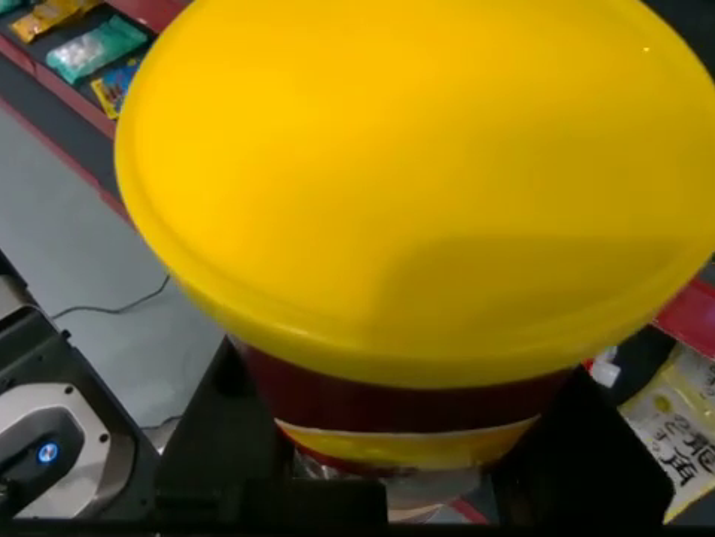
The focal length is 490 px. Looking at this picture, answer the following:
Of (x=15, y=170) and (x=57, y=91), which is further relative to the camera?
(x=15, y=170)

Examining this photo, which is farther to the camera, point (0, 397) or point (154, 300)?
point (154, 300)

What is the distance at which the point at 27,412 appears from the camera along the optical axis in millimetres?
406

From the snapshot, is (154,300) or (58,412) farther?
(154,300)

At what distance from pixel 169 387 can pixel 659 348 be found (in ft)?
3.493

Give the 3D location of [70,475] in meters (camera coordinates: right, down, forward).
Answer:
(-0.234, 0.168, 0.389)

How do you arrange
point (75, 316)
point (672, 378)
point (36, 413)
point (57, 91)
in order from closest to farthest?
point (36, 413), point (672, 378), point (57, 91), point (75, 316)

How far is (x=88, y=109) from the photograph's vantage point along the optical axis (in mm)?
1031

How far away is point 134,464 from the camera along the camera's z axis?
1.326 ft

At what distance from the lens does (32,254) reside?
142.7 cm

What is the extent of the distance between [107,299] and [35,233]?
361mm

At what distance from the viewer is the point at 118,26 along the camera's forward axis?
44.09 inches

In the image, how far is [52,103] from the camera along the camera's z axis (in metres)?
1.609

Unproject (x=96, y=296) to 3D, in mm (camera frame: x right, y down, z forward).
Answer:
(-740, 78, 1356)

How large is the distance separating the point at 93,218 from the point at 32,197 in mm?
247

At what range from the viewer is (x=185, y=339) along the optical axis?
50.59 inches

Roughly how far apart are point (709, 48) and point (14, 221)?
68.08 inches

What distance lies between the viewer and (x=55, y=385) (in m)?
0.422

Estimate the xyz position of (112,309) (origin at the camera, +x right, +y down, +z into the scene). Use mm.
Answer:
(-680, 114, 1331)

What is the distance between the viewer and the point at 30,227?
1467mm

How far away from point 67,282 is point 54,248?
134 millimetres

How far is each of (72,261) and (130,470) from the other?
121.6 centimetres

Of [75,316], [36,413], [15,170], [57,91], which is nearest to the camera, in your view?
[36,413]
